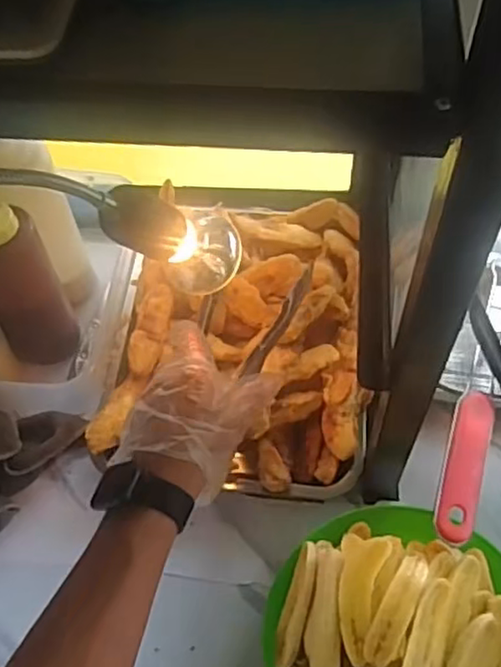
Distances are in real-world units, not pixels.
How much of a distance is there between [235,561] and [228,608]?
41 millimetres

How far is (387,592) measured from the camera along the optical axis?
0.48m

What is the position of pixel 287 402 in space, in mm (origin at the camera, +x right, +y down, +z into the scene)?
(34, 64, 605)

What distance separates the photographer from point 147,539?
41.7cm

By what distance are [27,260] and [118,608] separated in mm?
333

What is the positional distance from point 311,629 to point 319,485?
132 mm

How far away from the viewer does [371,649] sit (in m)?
0.46

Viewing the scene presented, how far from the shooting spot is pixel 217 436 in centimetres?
48.0

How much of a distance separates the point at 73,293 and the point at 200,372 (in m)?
0.27

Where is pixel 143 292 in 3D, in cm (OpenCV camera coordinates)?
(-11.1, -4.1, 67.8)

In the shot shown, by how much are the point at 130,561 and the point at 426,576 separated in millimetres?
227

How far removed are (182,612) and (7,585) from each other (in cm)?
16.1

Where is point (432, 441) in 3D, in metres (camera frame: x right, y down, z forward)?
(0.178, 0.106, 0.639)

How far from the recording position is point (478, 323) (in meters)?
0.60

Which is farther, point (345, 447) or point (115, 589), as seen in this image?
point (345, 447)

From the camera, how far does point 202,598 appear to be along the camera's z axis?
56.8 centimetres

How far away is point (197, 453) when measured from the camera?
0.46 m

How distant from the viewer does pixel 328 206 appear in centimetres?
73.9

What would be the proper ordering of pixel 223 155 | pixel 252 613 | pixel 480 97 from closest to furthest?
pixel 480 97
pixel 252 613
pixel 223 155

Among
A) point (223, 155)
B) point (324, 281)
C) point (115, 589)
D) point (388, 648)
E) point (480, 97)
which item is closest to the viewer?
point (480, 97)

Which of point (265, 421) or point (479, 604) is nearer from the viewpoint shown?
point (479, 604)

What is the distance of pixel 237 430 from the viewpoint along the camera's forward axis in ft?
1.65

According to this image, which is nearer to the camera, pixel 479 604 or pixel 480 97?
pixel 480 97
